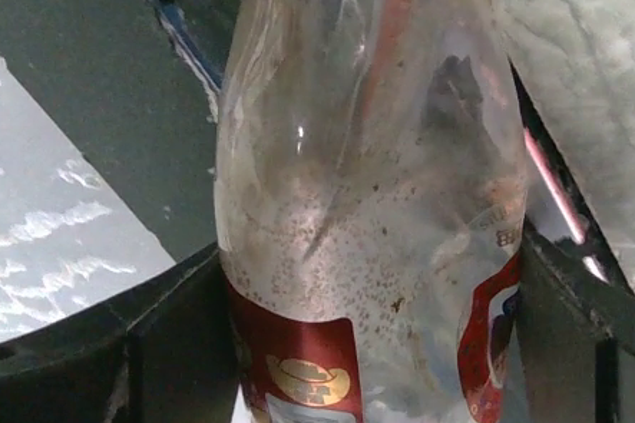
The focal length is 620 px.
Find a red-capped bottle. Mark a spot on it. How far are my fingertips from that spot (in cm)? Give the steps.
Where the fingertips would meet: at (387, 241), depth ≈ 14.9 cm
Red-capped bottle: at (366, 95), depth ≈ 9.5 cm
Ahead = object depth − fingertip depth = 9.5 − 14.9 = -5.4 cm
Right of the fingertips ≈ -0.1 cm
Down from the fingertips ≈ -2.9 cm
Distance = √(ahead² + right² + down²) = √((-5.4)² + (-0.1)² + (-2.9)²) = 6.1 cm
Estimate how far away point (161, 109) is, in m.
0.156
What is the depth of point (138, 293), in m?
0.100
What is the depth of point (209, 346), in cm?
11.0
